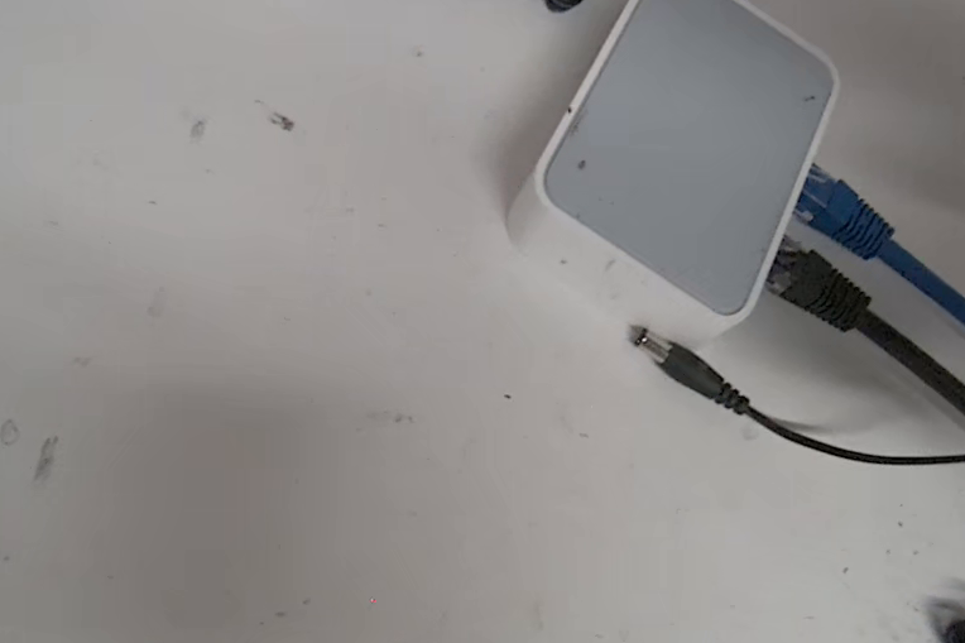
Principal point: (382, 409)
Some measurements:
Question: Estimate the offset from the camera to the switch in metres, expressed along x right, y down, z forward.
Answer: 0.087, -0.070, 0.244

